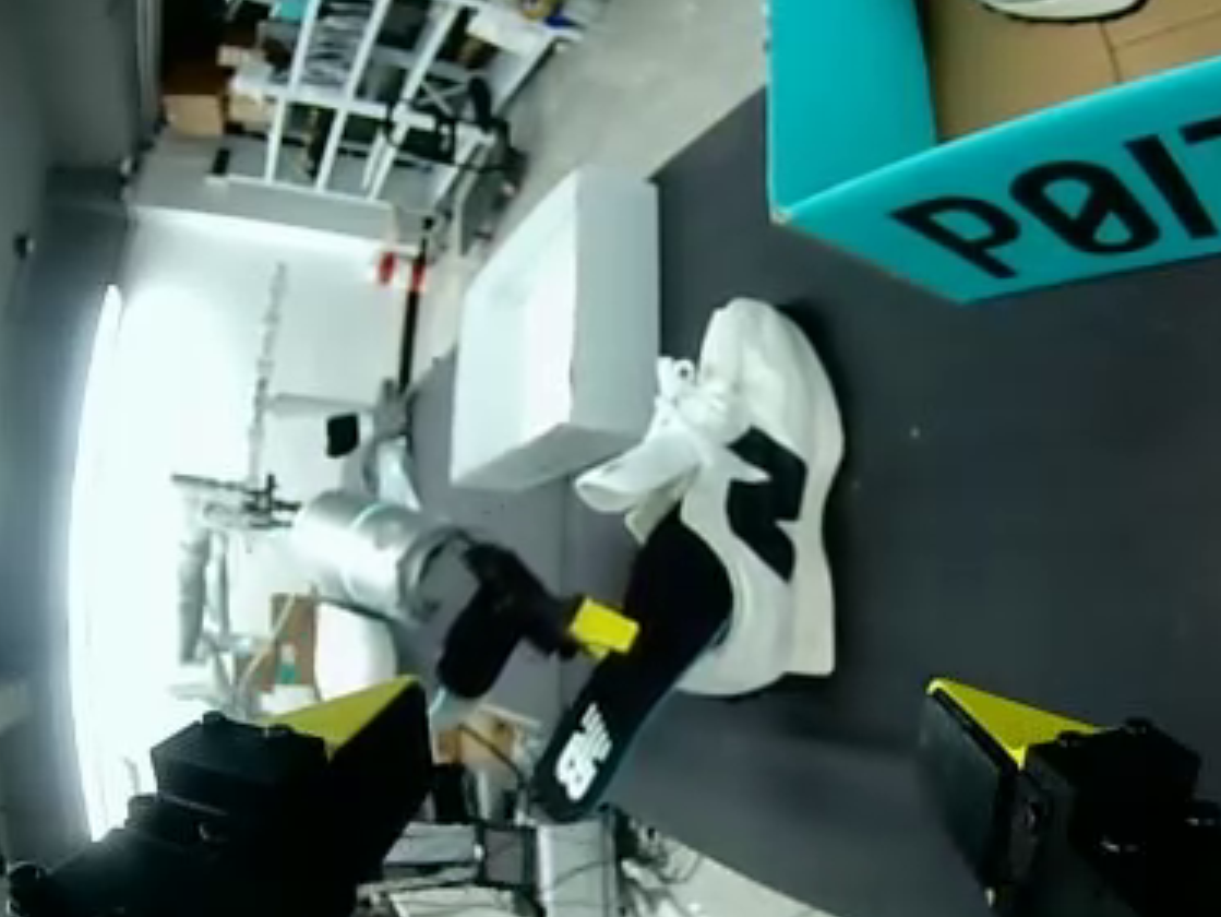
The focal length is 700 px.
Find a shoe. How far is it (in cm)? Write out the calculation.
Pixel: (734, 460)
Edge pixels: (666, 362), (827, 673)
Size in pixels = √((827 - 666)² + (673 - 362)²) = 350 px
Real size ≈ 25.3 cm
Depth = focal length × real size / size in pixels = 700 × 25.3 / 350 = 50.6 cm
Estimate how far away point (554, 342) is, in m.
0.900
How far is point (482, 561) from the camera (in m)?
0.478
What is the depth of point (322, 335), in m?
4.413
